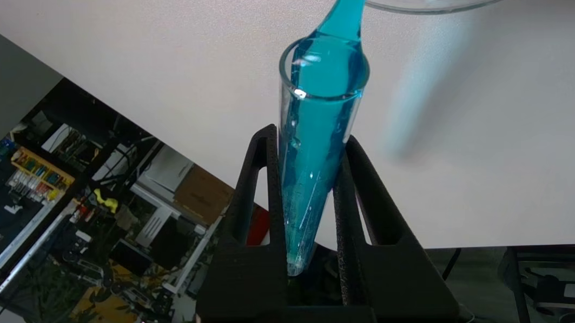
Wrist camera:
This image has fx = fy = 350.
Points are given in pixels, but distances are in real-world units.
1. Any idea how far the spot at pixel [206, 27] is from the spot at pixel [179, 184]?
241.1 centimeters
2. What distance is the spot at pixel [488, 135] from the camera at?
17.7 centimeters
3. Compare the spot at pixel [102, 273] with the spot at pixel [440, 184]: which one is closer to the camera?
the spot at pixel [440, 184]
